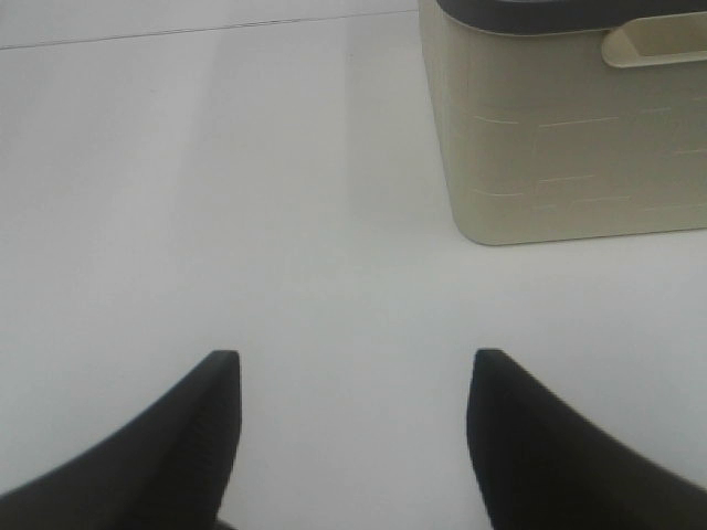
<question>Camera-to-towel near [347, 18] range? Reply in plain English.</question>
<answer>I don't see the towel anywhere in the frame.</answer>
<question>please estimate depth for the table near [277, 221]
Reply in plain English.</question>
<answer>The camera is 0.429 meters from the table near [277, 221].</answer>
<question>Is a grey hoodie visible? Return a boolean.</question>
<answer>False</answer>
